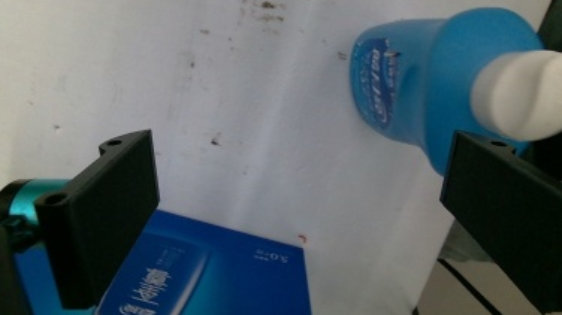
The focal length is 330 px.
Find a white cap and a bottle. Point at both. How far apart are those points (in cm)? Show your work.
White cap: at (528, 93), depth ≈ 11.0 cm
Bottle: at (461, 73), depth ≈ 13.5 cm
Gap in the image plane ≈ 1.4 cm
Depth gap = 13.5 - 11.0 = 2.5 cm
Total distance = √(gap in the image plane² + depth gap²) = √(1.4² + 2.5²) = 2.9 cm
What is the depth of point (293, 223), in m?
0.335
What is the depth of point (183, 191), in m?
0.328
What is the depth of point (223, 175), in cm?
32.4
